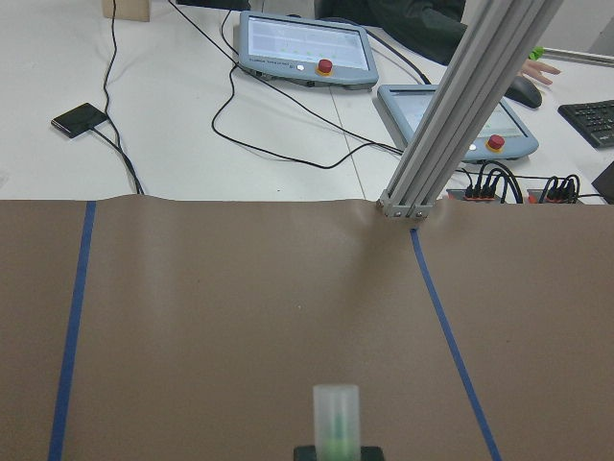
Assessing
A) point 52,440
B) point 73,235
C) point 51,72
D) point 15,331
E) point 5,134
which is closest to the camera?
point 52,440

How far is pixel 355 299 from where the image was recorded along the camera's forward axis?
0.518m

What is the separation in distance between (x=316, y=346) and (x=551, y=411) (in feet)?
0.874

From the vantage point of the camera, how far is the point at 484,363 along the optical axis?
1.645 feet

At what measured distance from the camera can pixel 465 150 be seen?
1.715 feet

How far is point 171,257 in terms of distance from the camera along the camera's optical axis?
501mm

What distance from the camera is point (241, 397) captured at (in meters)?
0.426

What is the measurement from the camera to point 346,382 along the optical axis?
0.456 metres

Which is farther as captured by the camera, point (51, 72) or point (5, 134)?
point (51, 72)

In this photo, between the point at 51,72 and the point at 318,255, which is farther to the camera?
the point at 51,72

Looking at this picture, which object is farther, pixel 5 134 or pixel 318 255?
pixel 5 134

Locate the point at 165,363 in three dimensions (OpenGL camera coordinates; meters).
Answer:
(-0.137, -0.127, -0.430)

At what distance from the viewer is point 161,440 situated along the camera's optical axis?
39.0 cm

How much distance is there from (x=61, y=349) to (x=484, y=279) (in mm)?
487

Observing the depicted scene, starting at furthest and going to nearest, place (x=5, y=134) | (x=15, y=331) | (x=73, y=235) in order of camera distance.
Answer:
1. (x=5, y=134)
2. (x=73, y=235)
3. (x=15, y=331)

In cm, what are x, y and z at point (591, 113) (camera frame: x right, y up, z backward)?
(68.9, 28.7, -107.5)

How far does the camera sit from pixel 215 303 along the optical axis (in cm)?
47.8

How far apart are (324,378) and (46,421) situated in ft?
0.829

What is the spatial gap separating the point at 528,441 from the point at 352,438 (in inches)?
16.04

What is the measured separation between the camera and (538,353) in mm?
524

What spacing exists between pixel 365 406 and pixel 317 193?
0.395m

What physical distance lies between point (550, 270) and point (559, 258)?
0.105 ft

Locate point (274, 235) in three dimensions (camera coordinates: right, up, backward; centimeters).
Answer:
(-4.0, -0.4, -54.9)
